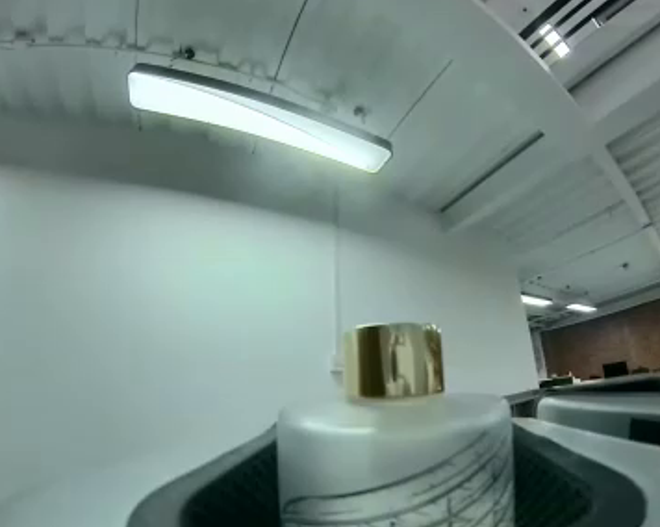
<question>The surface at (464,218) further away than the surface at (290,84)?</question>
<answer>yes</answer>
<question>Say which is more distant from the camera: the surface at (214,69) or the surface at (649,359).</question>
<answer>The surface at (649,359) is further away.</answer>
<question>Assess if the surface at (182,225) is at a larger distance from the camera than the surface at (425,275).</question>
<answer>no</answer>
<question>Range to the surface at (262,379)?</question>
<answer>Estimated at 1.22 m.</answer>
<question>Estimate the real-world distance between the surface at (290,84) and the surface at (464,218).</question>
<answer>Just about 1.50 m.</answer>
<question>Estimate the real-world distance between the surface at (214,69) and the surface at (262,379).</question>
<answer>It's about 1.43 m.</answer>
